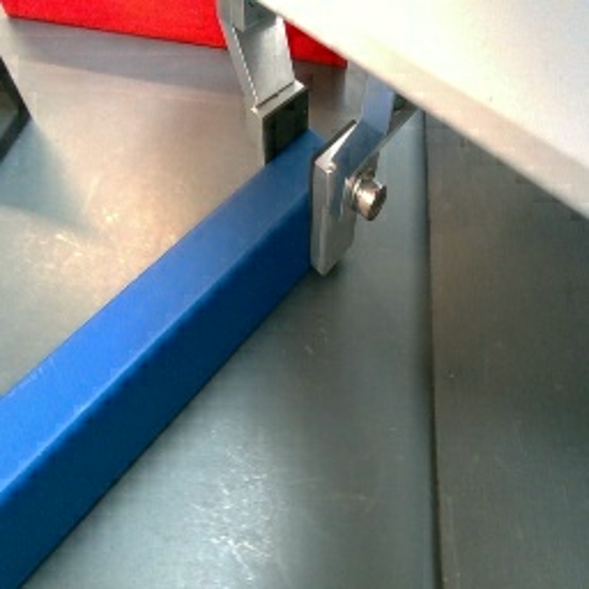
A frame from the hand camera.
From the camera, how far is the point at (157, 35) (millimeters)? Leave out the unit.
224
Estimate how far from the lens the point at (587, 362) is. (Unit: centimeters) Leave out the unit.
8.9
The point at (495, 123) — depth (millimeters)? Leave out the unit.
60
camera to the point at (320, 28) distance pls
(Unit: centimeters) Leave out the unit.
7.6
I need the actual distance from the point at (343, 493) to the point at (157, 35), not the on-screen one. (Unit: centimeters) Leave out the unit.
22.5
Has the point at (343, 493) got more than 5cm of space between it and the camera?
Yep
